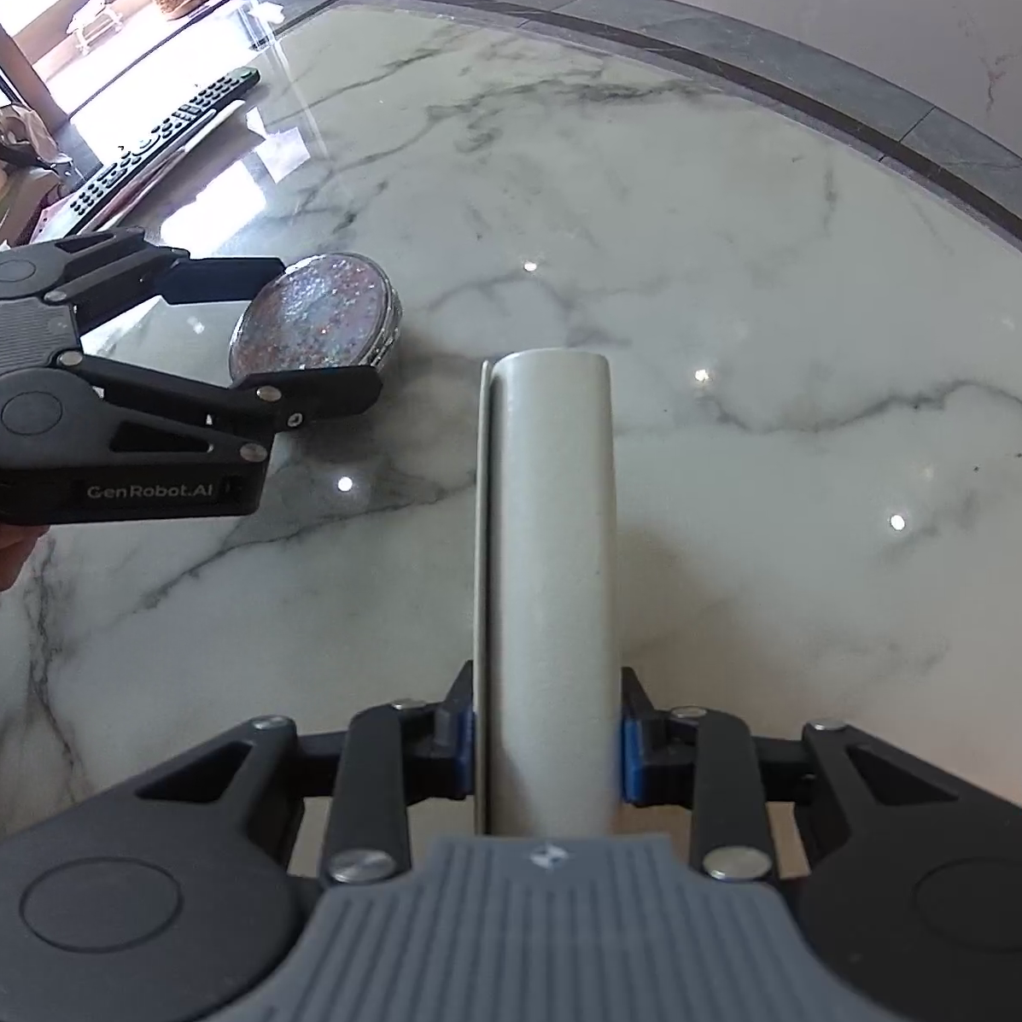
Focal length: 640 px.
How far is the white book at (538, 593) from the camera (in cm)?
11.4
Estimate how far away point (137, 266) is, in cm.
17.9
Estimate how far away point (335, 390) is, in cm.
19.7
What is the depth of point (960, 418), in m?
0.202
